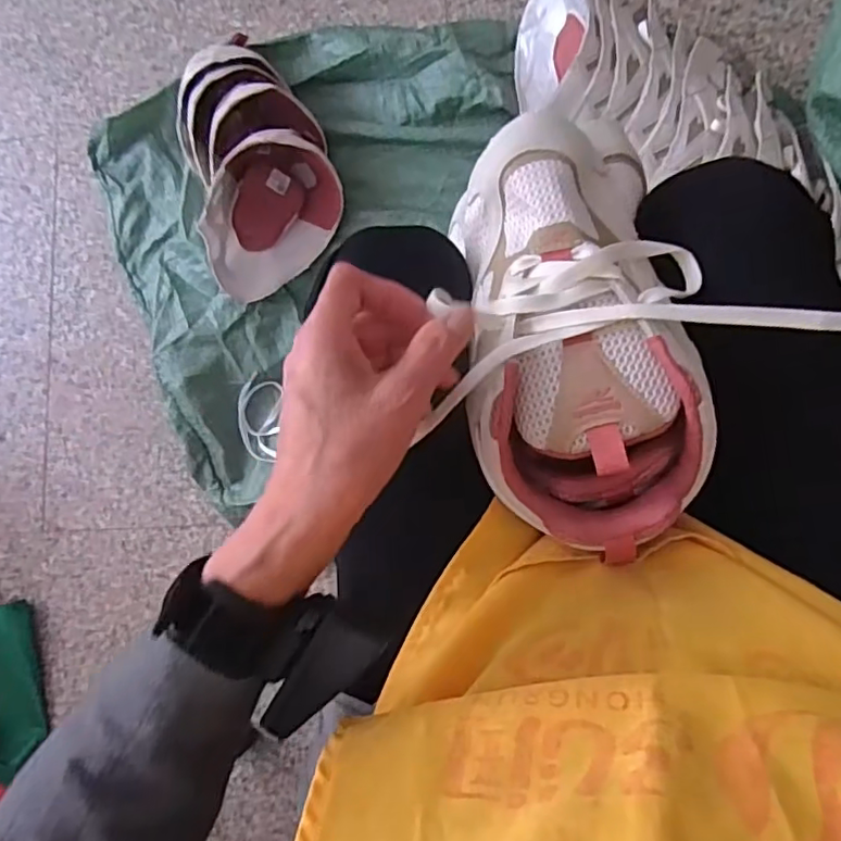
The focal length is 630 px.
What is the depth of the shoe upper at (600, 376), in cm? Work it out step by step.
Edges: (501, 129), (632, 556)
Physical size: about 24.7 cm
Size in the image = sqrt((632 - 501)^2 + (556 - 129)^2) = 447 px
Depth = focal length * physical size / size in the image = 630 * 24.7 / 447 = 34.8 cm
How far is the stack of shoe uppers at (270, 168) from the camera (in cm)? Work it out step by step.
Edges: (211, 44), (294, 278)
Physical size: about 31.8 cm
Size in the image = sqrt((294 - 211)^2 + (278 - 44)^2) = 248 px
Depth = focal length * physical size / size in the image = 630 * 31.8 / 248 = 80.8 cm
